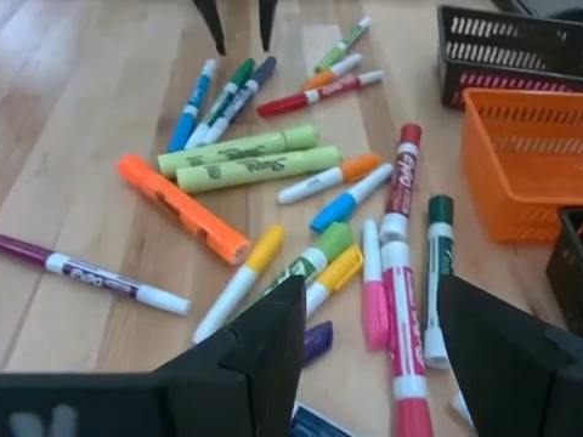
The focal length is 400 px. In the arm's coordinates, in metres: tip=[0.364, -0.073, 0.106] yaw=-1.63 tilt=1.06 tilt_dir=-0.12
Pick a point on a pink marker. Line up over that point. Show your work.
Pink marker: pixel (409, 384)
Where the gripper would land: (328, 405)
Error right in the image ≈ 0.040 m
Error up in the image ≈ 0.007 m
Image right, in the arm's axes = (cos(yaw), sin(yaw)) = (cos(-1.63), sin(-1.63)) = (-0.059, -0.998)
Image up, in the arm's axes = (-sin(yaw), cos(yaw)) = (0.998, -0.059)
Move = error right * image right + error up * image up = 0.040 * (-0.059, -0.998) + 0.007 * (0.998, -0.059) = (0.005, -0.040) m
Goal = tip + move = (0.364, -0.073) + (0.005, -0.040) = (0.369, -0.113) m
Length of the move = sqrt(0.005^2 + (-0.040)^2) = 0.040 m
Already lined up (within 0.02 m)? 0.040 >= 0.02, so no
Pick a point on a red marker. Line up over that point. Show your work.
Red marker: pixel (299, 101)
Where the gripper would land: (328, 405)
Error right in the image ≈ -0.031 m
Error up in the image ≈ 0.248 m
Image right, in the arm's axes = (cos(yaw), sin(yaw)) = (cos(-1.63), sin(-1.63)) = (-0.059, -0.998)
Image up, in the arm's axes = (-sin(yaw), cos(yaw)) = (0.998, -0.059)
Move = error right * image right + error up * image up = -0.031 * (-0.059, -0.998) + 0.248 * (0.998, -0.059) = (0.249, 0.016) m
Goal = tip + move = (0.364, -0.073) + (0.249, 0.016) = (0.613, -0.057) m
Length of the move = sqrt(0.249^2 + 0.016^2) = 0.250 m
Already lined up (within 0.02 m)? 0.250 >= 0.02, so no
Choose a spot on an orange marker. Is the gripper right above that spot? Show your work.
Orange marker: pixel (207, 226)
Where the gripper would land: (328, 405)
Error right in the image ≈ -0.079 m
Error up in the image ≈ 0.099 m
Image right, in the arm's axes = (cos(yaw), sin(yaw)) = (cos(-1.63), sin(-1.63)) = (-0.059, -0.998)
Image up, in the arm's axes = (-sin(yaw), cos(yaw)) = (0.998, -0.059)
Move = error right * image right + error up * image up = -0.079 * (-0.059, -0.998) + 0.099 * (0.998, -0.059) = (0.103, 0.073) m
Goal = tip + move = (0.364, -0.073) + (0.103, 0.073) = (0.467, 0.000) m
Length of the move = sqrt(0.103^2 + 0.073^2) = 0.126 m
Lined up (within 0.02 m)? 0.126 >= 0.02, so no
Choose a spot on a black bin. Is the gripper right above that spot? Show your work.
Black bin: pixel (504, 50)
Where the gripper would land: (328, 405)
Error right in the image ≈ 0.176 m
Error up in the image ≈ 0.343 m
Image right, in the arm's axes = (cos(yaw), sin(yaw)) = (cos(-1.63), sin(-1.63)) = (-0.059, -0.998)
Image up, in the arm's axes = (-sin(yaw), cos(yaw)) = (0.998, -0.059)
Move = error right * image right + error up * image up = 0.176 * (-0.059, -0.998) + 0.343 * (0.998, -0.059) = (0.332, -0.196) m
Goal = tip + move = (0.364, -0.073) + (0.332, -0.196) = (0.696, -0.269) m
Length of the move = sqrt(0.332^2 + (-0.196)^2) = 0.386 m
Lined up (within 0.02 m)? 0.386 >= 0.02, so no
